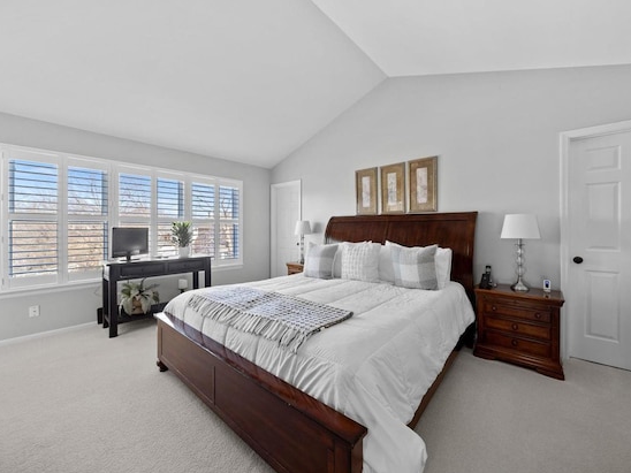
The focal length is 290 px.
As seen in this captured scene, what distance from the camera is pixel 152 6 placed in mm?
2383

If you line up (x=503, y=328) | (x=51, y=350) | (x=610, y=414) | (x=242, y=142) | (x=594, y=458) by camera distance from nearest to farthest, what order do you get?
1. (x=594, y=458)
2. (x=610, y=414)
3. (x=503, y=328)
4. (x=51, y=350)
5. (x=242, y=142)

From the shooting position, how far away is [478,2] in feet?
6.10

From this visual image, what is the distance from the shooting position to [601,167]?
7.84 feet

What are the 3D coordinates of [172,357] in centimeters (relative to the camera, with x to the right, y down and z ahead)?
(-115, 98, 243)

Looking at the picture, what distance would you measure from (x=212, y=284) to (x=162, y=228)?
118 cm

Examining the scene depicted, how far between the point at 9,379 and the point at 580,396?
177 inches

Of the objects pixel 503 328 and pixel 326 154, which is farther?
pixel 326 154

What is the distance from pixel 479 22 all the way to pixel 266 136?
3193mm

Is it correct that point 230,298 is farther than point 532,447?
Yes

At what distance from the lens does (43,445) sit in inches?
70.6

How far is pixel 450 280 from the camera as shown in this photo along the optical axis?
9.93ft

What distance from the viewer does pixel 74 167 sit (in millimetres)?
3685

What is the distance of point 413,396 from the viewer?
154cm

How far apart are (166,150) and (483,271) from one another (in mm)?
4599

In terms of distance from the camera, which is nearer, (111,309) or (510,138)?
(510,138)

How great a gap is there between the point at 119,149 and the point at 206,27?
2238 mm

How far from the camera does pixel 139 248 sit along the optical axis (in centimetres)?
393

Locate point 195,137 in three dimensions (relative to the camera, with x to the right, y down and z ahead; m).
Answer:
(-1.72, -1.44, 4.26)

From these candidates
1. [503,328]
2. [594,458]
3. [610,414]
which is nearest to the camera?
[594,458]

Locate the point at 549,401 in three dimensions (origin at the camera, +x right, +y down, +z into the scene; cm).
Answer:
(169, 118, 194)

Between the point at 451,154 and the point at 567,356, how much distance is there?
2.34m

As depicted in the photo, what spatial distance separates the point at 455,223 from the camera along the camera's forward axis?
312cm
